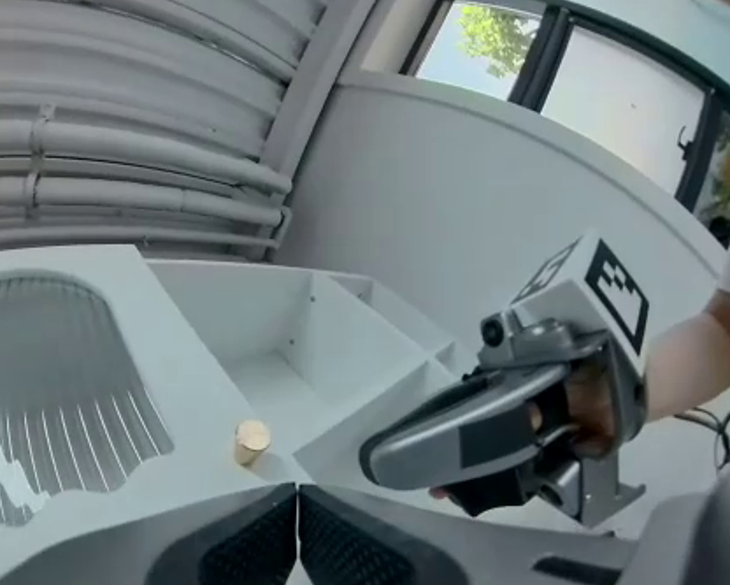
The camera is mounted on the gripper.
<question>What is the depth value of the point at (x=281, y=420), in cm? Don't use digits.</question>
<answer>Forty-nine centimetres</answer>
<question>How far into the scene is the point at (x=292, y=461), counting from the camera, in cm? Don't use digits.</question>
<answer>Fourteen centimetres</answer>
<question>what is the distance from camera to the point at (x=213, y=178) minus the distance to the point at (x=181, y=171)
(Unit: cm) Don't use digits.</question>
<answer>Eighteen centimetres</answer>
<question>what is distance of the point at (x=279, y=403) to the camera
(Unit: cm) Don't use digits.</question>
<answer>Fifty-two centimetres</answer>
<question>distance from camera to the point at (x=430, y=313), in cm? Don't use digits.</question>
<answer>One hundred ten centimetres</answer>
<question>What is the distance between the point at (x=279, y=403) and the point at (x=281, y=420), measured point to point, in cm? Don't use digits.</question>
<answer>Five centimetres</answer>
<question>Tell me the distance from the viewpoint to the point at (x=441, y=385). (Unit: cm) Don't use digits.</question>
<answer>Forty-eight centimetres</answer>
